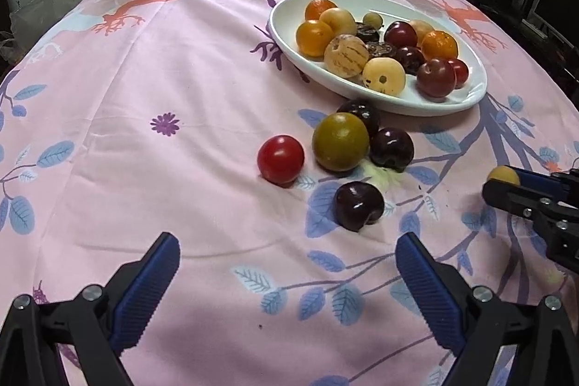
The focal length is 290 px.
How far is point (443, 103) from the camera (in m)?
0.249
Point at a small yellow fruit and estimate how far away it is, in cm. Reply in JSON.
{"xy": [503, 173], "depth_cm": 15.2}
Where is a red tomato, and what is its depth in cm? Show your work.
Pixel: (282, 154)
Opposite edges: (269, 181), (291, 137)
Apparent span = √((291 - 269)² + (181 - 137)²) = 49 px
Physical span ≈ 3.2 cm
Distance = focal length × physical span / apparent span = 290 × 3.2 / 49 = 18.9 cm
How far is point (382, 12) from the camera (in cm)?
35.8
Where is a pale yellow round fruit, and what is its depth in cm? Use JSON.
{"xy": [346, 54], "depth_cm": 23.1}
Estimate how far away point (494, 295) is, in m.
0.062
